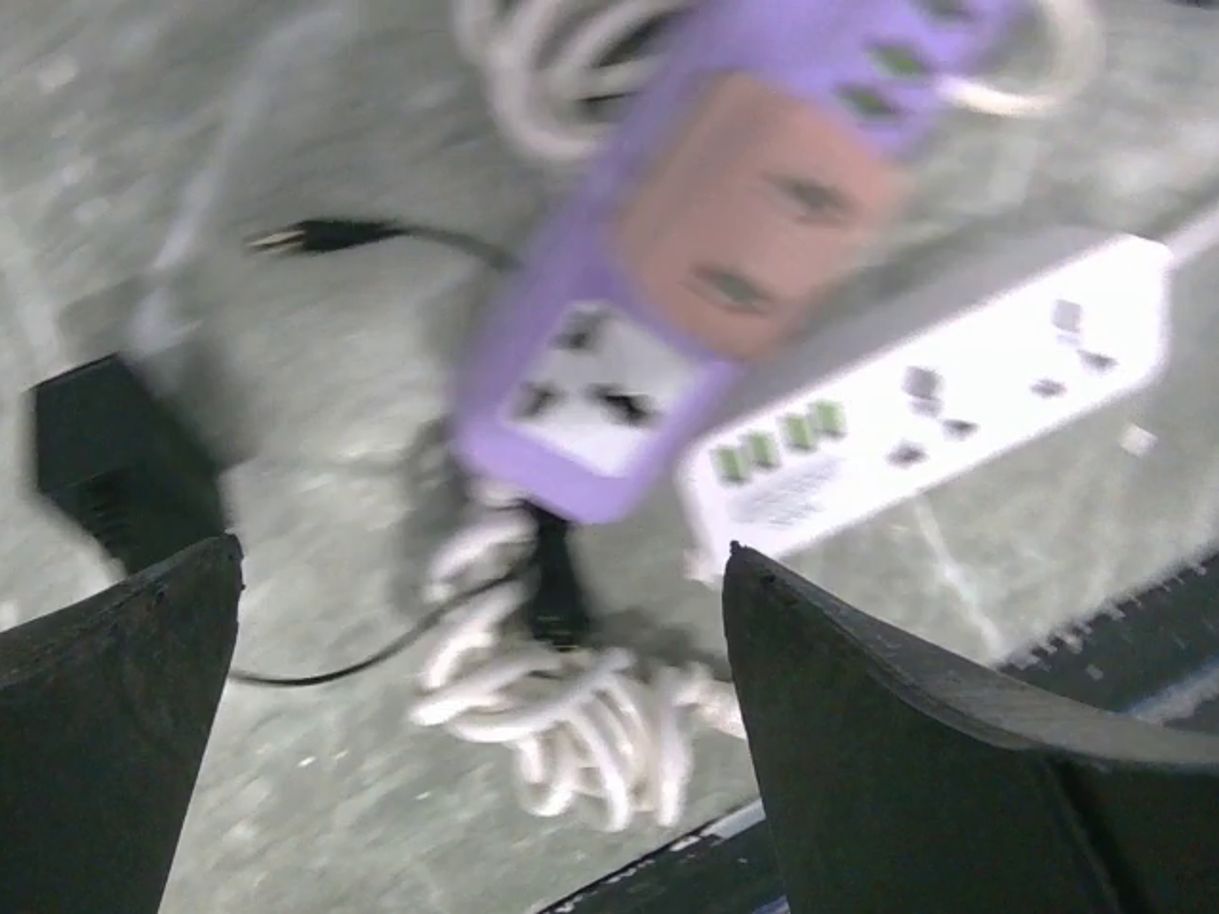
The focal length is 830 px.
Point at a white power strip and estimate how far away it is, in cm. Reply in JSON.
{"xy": [911, 391], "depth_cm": 23.7}
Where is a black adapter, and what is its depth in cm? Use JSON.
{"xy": [126, 467], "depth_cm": 17.4}
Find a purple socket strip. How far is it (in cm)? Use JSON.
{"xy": [738, 189], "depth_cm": 12.8}
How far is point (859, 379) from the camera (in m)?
0.232
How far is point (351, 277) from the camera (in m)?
0.218
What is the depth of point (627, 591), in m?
0.277
